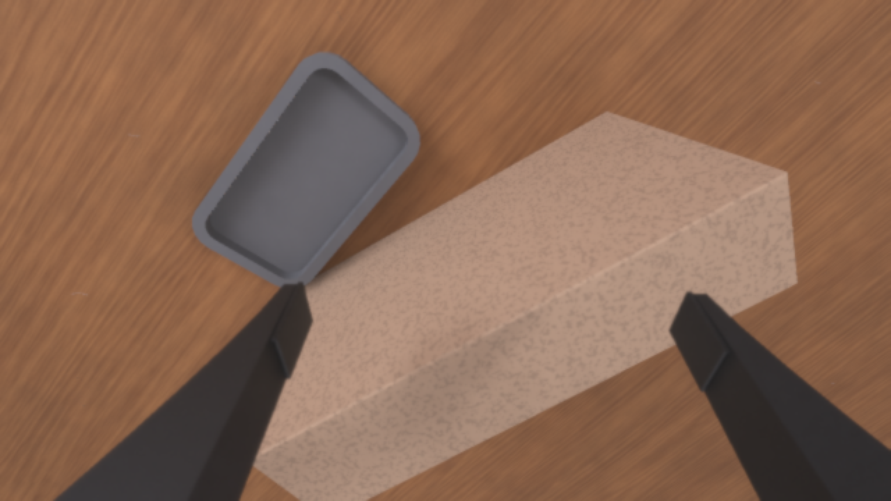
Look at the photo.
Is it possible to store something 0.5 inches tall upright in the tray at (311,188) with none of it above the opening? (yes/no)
no
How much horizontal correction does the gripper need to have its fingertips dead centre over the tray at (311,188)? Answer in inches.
around 2.5 inches
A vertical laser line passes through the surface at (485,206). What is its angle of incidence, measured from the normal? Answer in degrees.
around 90°
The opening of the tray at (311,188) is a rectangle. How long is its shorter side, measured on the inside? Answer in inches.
around 2.3 inches
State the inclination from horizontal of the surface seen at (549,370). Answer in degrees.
around 0°
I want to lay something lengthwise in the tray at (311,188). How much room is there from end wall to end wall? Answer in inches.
around 4.4 inches
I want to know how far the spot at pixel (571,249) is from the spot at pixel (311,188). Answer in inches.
around 5.7 inches
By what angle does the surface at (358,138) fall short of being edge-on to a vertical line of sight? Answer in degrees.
around 90°
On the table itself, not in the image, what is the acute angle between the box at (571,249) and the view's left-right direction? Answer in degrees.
around 28°
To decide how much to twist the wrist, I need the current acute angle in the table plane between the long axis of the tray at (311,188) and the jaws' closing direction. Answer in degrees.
around 48°
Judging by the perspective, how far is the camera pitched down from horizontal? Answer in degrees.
around 61°
